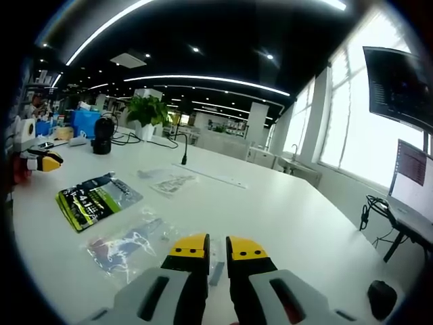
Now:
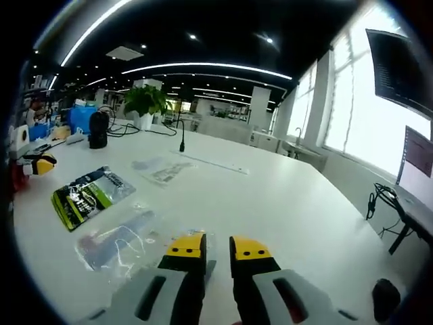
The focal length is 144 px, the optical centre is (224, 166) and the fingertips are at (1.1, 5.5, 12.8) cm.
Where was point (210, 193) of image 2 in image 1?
[213, 205]
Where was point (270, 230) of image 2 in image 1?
[269, 239]
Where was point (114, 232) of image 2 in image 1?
[123, 237]
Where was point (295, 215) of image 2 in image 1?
[291, 226]
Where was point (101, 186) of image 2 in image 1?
[109, 191]
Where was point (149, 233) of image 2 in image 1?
[158, 240]
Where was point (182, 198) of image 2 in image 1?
[187, 208]
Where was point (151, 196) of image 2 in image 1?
[158, 204]
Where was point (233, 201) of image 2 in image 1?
[234, 212]
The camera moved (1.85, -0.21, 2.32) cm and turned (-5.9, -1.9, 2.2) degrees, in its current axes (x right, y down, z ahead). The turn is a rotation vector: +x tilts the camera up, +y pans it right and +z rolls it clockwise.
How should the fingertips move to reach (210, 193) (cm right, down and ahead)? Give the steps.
Same point in image 1: (213, 205)
Lens distortion: small
Corrected for the turn = (213, 205) rotated by (5.9, 1.9, -2.2) degrees = (219, 190)
Shift in x = 219 - 210 = 9 px, too small to triangulate
Depth ≈ 29.4 cm
Right of the camera ≈ -2.8 cm
Down from the camera ≈ 5.7 cm
Offset = (right, down, depth) - fingertips = (-2.8, 5.7, 29.4) - (1.1, 5.5, 12.8) = (-3.9, 0.2, 16.6) cm
Between the fingers? no
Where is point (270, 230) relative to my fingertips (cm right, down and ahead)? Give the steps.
Same point in image 1: (269, 239)
Lens distortion: too large to triangulate
Depth ≈ 22.0 cm
Right of the camera ≈ 7.9 cm
Down from the camera ≈ 10.9 cm
Offset = (right, down, depth) - fingertips = (7.9, 10.9, 22.0) - (1.1, 5.5, 12.8) = (6.8, 5.4, 9.2) cm
Between the fingers? no
